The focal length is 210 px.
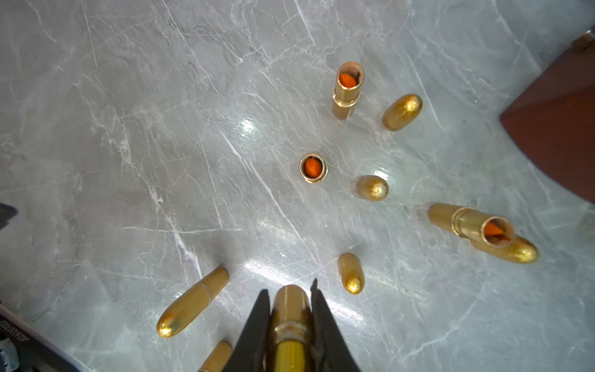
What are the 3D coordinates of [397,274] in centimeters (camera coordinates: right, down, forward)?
(9.0, 7.3, 17.6)

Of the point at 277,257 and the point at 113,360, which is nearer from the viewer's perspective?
the point at 277,257

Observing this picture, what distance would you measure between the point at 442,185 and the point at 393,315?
0.109 metres

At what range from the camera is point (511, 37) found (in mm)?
161

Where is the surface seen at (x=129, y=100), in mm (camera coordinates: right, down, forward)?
(-172, -80, 221)

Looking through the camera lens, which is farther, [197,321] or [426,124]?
[197,321]

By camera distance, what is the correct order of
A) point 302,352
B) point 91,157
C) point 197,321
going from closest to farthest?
point 302,352, point 197,321, point 91,157

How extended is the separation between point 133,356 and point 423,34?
1.318ft

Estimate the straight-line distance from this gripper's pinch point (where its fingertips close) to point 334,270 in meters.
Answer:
0.100

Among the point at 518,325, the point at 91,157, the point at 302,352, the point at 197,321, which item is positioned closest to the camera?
the point at 302,352

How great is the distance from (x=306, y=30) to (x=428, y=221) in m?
0.187

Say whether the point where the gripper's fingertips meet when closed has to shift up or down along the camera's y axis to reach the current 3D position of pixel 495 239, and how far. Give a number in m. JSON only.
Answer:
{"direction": "up", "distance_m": 0.021}

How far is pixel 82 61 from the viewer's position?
231mm

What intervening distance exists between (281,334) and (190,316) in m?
0.113

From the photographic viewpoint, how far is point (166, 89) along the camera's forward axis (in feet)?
0.700

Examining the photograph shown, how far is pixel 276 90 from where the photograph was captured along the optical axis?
0.635ft

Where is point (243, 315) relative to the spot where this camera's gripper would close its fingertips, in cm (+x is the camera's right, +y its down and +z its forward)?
(-4.7, 6.9, 10.5)

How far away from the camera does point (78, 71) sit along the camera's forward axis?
0.763 feet

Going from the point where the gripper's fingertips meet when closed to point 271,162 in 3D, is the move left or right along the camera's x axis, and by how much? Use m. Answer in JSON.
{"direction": "left", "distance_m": 0.020}

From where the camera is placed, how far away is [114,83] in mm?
224

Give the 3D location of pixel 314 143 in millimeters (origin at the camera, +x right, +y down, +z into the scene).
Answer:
(21, -32, 188)

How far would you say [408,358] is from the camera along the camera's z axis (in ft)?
0.572

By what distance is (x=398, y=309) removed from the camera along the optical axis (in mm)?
176

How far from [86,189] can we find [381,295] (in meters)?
0.319

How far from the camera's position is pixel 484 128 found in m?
0.165

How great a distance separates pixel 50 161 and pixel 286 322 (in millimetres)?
329

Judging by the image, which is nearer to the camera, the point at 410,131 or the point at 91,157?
the point at 410,131
